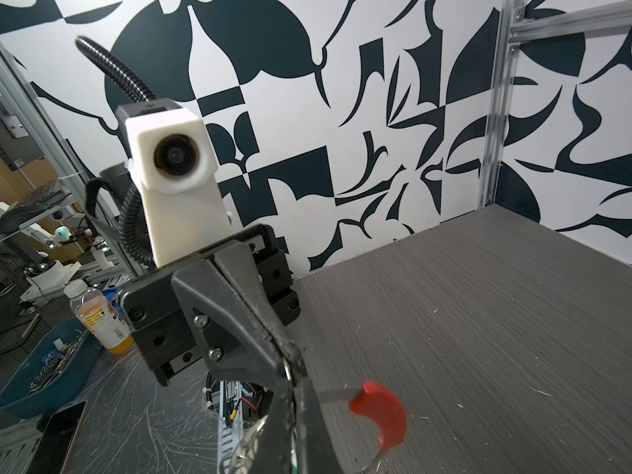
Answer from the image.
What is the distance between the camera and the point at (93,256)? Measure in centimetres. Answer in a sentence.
The estimated depth of the point at (93,256) from the camera is 107.1 cm.

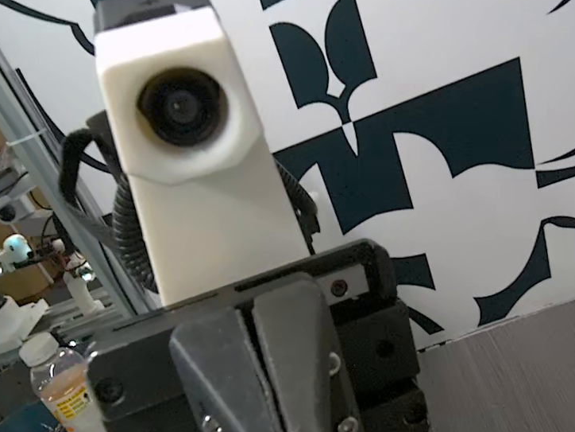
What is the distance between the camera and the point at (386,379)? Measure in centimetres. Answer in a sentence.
The estimated depth of the point at (386,379) from the camera is 18.0 cm.

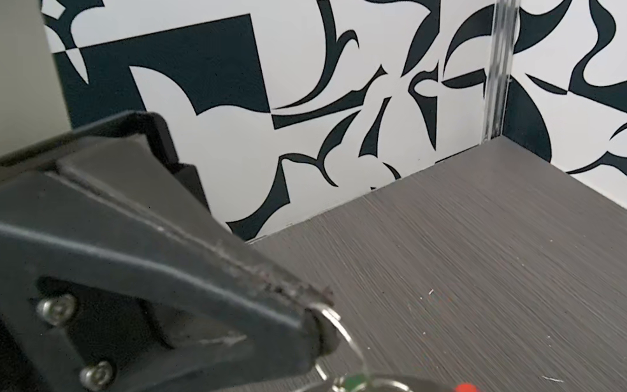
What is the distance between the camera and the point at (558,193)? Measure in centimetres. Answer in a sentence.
The estimated depth of the point at (558,193) from the camera is 69.2 cm.

